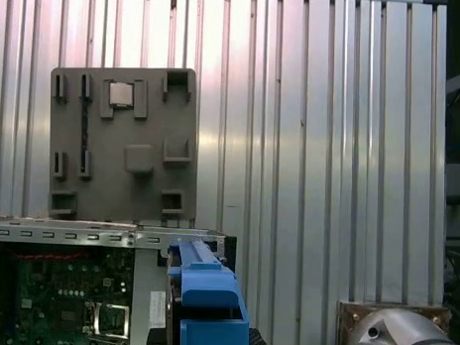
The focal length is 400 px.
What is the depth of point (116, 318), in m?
0.539
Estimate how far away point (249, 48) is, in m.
0.585
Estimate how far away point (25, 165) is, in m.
0.563
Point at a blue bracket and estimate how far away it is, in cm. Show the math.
Position in the image: (213, 343)
Endpoints: (181, 328), (248, 323)
Span in pixels = √((248 - 181)² + (328 - 323)²) = 67 px
True span ≈ 2.1 cm
Distance from the camera = focal length × true span / span in pixels = 400 × 2.1 / 67 = 12.5 cm
